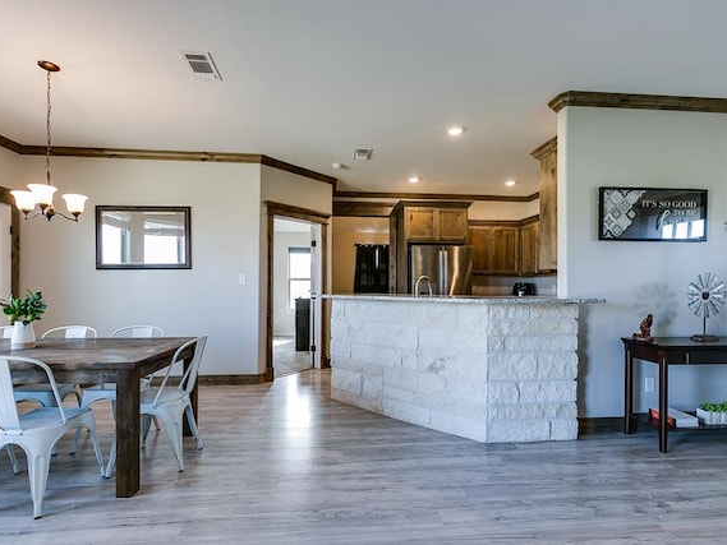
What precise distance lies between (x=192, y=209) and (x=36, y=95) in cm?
174

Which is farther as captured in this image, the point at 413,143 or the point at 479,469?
the point at 413,143

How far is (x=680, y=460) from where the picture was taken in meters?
2.88

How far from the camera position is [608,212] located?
3.37m

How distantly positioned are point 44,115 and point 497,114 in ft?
13.2

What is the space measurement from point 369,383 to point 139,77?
3116mm

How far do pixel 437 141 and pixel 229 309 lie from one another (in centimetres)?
295

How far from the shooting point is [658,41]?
2617 mm

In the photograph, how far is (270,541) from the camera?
1.96 metres

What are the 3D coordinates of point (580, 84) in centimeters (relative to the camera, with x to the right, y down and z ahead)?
(163, -141, 319)

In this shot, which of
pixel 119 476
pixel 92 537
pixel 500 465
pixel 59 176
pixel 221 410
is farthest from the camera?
pixel 59 176

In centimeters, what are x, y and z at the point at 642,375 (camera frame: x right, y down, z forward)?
(223, 83, 342)

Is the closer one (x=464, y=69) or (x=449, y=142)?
(x=464, y=69)

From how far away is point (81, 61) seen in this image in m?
2.86

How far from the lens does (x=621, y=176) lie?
3.41 m

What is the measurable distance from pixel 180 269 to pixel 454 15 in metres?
3.81

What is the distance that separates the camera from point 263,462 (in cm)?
279

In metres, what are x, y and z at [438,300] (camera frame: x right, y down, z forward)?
(0.58, 0.22, 3.31)

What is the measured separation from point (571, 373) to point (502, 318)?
69 centimetres

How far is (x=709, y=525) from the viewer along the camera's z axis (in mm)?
2106

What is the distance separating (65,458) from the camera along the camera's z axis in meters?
2.85

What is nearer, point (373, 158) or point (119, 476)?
point (119, 476)

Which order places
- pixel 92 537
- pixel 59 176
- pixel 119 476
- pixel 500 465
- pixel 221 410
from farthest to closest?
pixel 59 176, pixel 221 410, pixel 500 465, pixel 119 476, pixel 92 537
